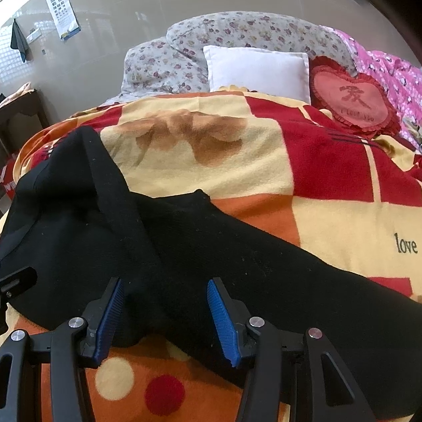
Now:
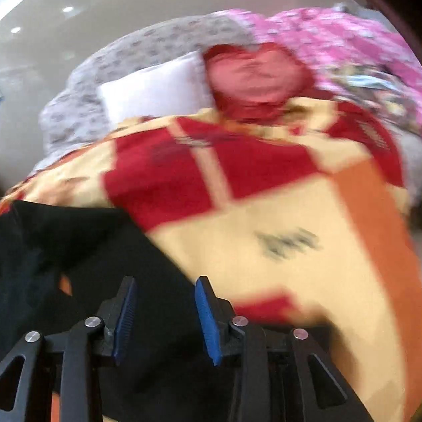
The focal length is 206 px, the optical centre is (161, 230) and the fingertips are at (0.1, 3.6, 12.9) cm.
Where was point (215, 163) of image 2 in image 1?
[373, 161]
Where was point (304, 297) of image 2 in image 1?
[415, 292]
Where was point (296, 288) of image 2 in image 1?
[413, 283]
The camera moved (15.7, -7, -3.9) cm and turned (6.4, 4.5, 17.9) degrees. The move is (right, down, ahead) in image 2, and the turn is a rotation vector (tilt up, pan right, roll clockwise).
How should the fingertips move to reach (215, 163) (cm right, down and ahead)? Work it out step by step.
Same point in image 1: (373, 161)
Lens distortion: too large to triangulate
Depth by eye ≈ 20.7 cm
Right of the camera ≈ 5.8 cm
Down from the camera ≈ -7.3 cm
Offset = (right, down, depth) - fingertips = (5.8, -7.3, 20.7) - (0.1, 3.6, 12.9) = (5.7, -10.9, 7.8) cm
Would the fingertips close on that exact spot? no
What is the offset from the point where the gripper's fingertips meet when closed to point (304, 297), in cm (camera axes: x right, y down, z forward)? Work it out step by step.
Same point in image 1: (415, 292)
Lens distortion: too large to triangulate
Depth by eye ≈ 13.5 cm
Right of the camera ≈ 11.9 cm
Down from the camera ≈ 5.6 cm
Offset = (right, down, depth) - fingertips = (11.9, 5.6, 13.5) - (0.1, 3.6, 12.9) = (11.8, 2.0, 0.6) cm
Would the fingertips close on that exact spot? no
